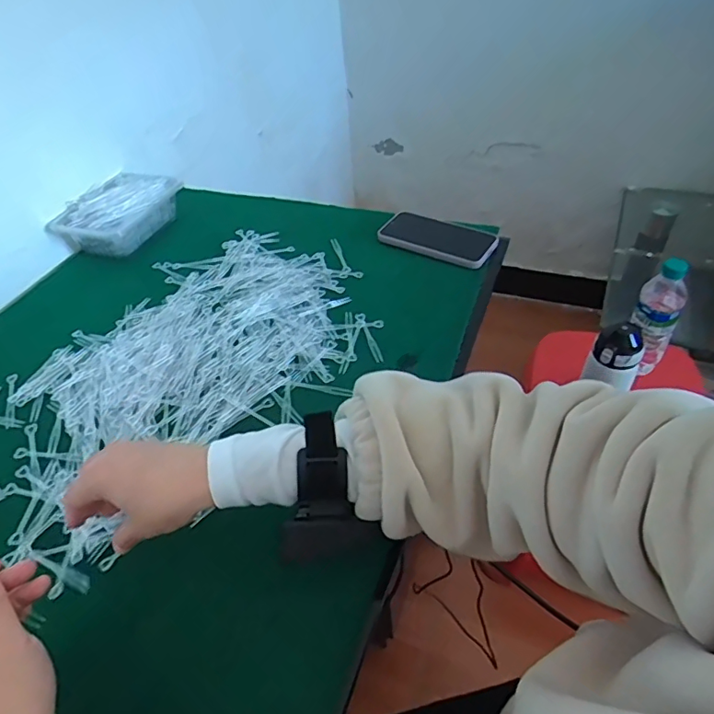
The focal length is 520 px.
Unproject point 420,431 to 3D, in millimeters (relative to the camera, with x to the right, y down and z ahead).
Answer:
(44, 50, 352)

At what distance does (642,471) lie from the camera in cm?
25.7

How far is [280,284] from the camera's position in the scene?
26.02 inches

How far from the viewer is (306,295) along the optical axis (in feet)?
2.130

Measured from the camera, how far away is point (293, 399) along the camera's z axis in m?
0.537

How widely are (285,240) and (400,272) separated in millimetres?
191

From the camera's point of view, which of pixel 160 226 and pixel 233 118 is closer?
pixel 160 226

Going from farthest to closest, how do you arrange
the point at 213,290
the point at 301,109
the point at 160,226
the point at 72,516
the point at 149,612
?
the point at 301,109
the point at 160,226
the point at 213,290
the point at 149,612
the point at 72,516

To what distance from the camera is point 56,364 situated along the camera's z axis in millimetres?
595

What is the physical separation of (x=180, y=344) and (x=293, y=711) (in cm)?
38.6

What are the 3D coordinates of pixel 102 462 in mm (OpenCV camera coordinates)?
(-182, 75, 367)

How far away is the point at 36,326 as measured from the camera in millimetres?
654

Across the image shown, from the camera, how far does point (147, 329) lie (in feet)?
2.025

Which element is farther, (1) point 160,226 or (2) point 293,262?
(1) point 160,226

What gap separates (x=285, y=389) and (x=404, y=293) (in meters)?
0.199

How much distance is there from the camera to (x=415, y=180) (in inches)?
64.18

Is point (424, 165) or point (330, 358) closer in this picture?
point (330, 358)

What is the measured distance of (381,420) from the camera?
0.353 m

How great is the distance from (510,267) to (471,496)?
142.5 cm

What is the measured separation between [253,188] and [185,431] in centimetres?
136.8

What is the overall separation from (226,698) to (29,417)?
1.126 feet

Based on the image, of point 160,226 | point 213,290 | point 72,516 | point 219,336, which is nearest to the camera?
point 72,516

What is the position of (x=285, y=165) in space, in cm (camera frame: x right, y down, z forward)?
(-22.9, -61.7, 165.1)
